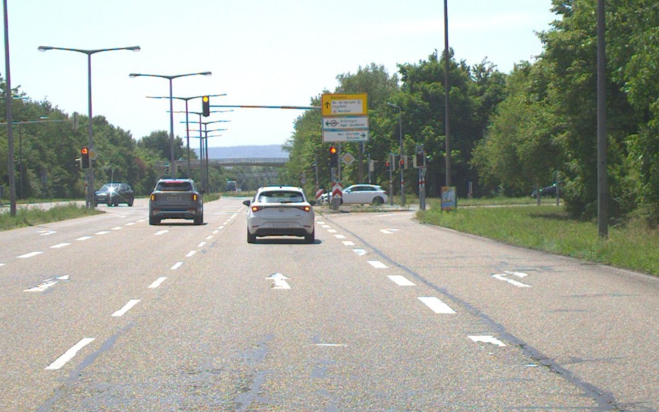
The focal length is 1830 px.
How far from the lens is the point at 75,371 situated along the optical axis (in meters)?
14.3

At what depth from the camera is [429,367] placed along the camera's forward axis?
579 inches

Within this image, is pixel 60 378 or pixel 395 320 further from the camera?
pixel 395 320

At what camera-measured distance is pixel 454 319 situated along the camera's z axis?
64.2 ft

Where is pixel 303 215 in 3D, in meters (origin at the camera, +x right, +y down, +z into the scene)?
(-0.65, 0.24, 45.95)

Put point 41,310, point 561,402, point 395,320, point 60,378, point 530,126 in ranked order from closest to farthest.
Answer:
point 561,402 < point 60,378 < point 395,320 < point 41,310 < point 530,126

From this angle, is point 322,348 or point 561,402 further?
point 322,348

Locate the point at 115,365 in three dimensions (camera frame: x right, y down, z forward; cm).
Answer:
(-174, 128, 1488)

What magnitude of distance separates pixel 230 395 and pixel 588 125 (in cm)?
4947

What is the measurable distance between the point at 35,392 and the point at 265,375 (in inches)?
76.2

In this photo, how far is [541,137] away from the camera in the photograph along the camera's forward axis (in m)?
67.5

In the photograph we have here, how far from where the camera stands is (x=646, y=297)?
22.8 metres

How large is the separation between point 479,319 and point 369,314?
1.34 meters

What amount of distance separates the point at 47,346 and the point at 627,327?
590 cm

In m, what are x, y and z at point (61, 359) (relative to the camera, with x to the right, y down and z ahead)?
(-2.22, 1.27, 15.20)

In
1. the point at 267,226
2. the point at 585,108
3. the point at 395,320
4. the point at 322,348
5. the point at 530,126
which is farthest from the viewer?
the point at 530,126

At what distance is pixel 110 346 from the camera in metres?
16.4

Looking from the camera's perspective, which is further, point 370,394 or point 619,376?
point 619,376

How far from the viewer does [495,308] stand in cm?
2127

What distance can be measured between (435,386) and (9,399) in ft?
10.1

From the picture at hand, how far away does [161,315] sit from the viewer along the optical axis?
65.7ft

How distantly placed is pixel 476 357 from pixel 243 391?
3.06 metres

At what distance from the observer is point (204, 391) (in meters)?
12.9
